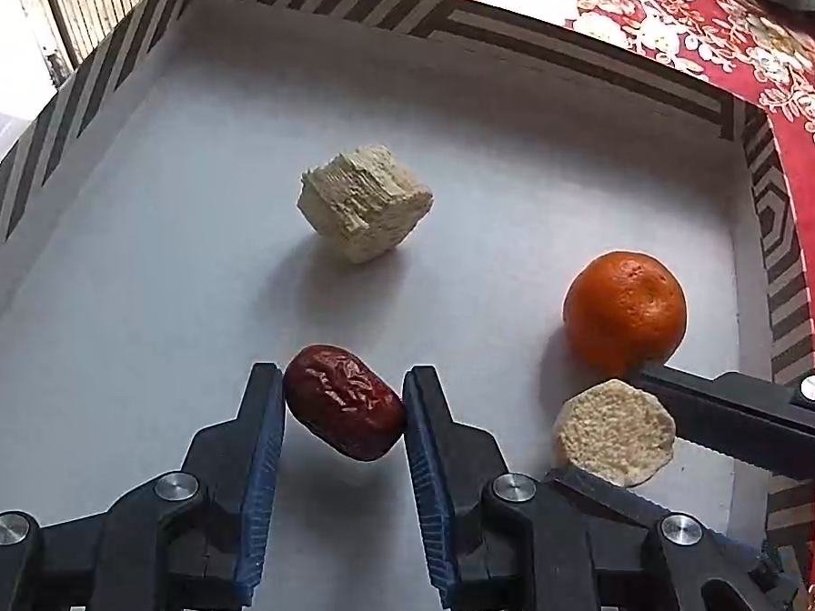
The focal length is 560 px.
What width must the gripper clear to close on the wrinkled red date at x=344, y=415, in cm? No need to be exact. 2 cm
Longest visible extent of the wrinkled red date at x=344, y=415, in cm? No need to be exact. 3 cm
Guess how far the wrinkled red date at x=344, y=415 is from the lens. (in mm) 110 mm
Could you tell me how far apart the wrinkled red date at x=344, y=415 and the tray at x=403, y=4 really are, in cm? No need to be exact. 14 cm
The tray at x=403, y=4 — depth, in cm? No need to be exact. 18 cm
